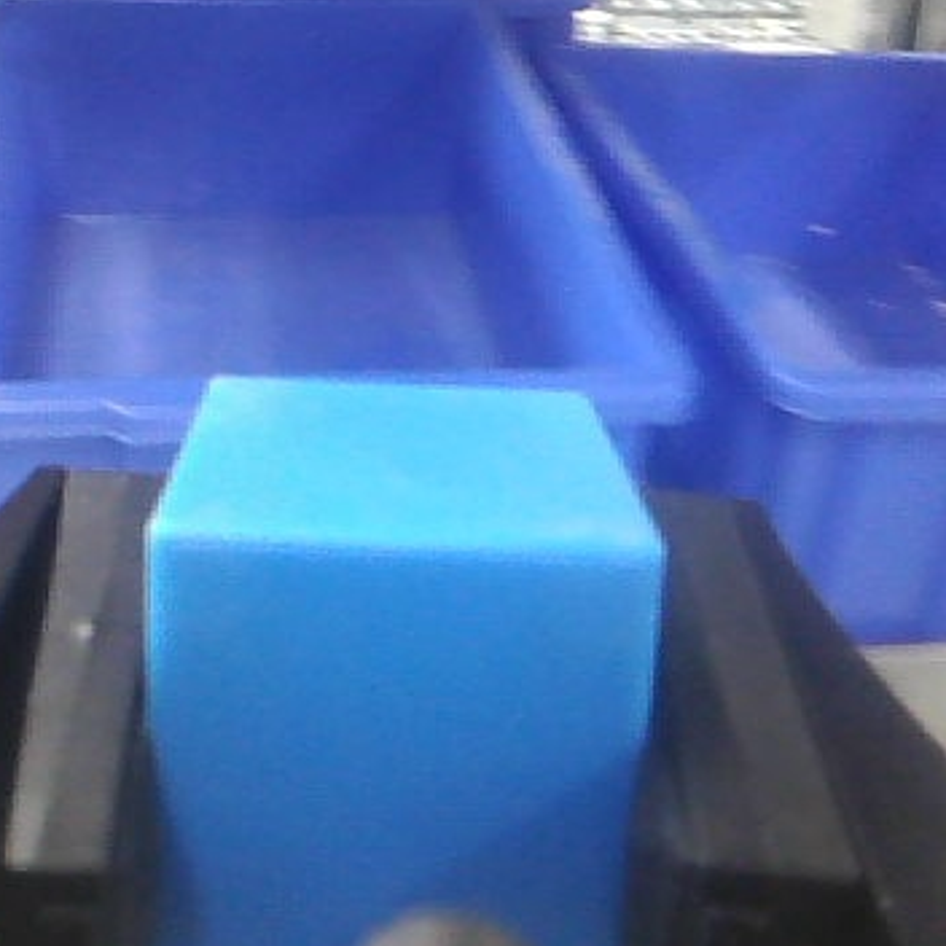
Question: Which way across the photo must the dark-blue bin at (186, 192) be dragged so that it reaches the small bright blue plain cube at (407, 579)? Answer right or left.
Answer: right

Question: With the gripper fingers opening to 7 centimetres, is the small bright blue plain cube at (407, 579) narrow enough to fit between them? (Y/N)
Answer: Y

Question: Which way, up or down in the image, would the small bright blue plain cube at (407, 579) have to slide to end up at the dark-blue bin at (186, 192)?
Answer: up

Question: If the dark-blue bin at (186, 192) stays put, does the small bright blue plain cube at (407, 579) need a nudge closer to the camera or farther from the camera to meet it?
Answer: farther

